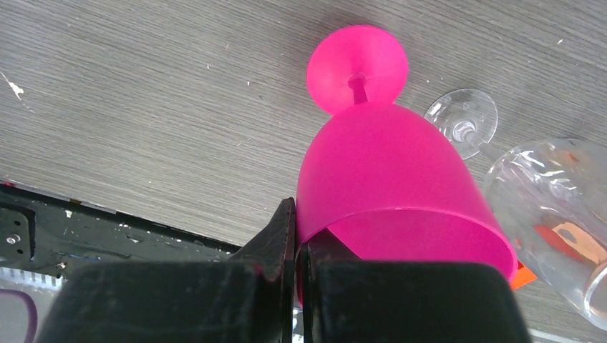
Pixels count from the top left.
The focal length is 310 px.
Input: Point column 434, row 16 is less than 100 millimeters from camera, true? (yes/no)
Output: No.
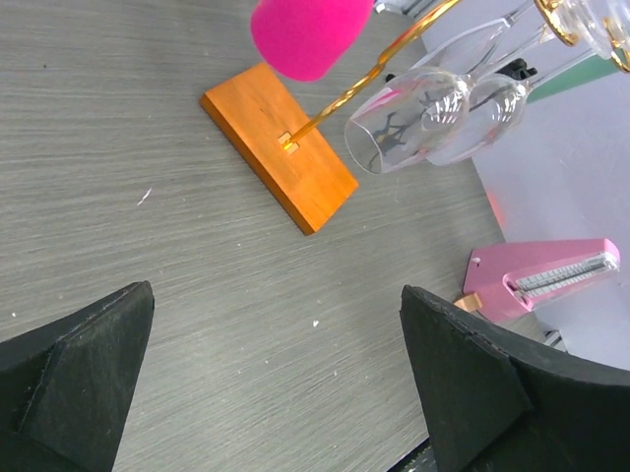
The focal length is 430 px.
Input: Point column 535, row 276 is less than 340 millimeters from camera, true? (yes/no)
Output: No.
